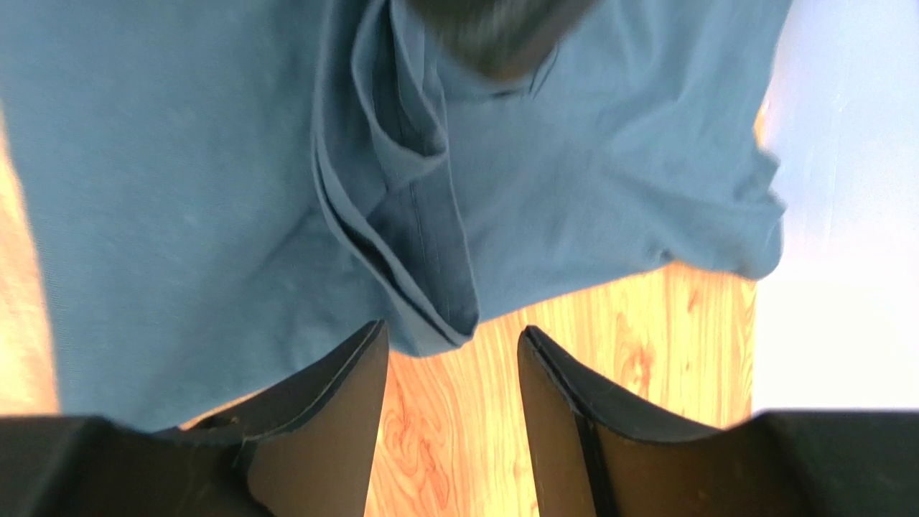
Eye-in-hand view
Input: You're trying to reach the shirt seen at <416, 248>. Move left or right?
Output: Left, judging by the image.
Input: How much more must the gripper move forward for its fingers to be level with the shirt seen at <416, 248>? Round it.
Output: Roughly 3 inches ahead of the tips.
